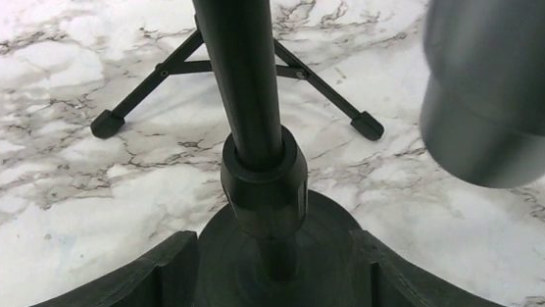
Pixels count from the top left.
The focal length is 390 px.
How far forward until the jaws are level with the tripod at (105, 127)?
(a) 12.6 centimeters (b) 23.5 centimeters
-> a
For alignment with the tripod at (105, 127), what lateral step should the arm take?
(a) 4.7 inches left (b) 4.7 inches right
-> a
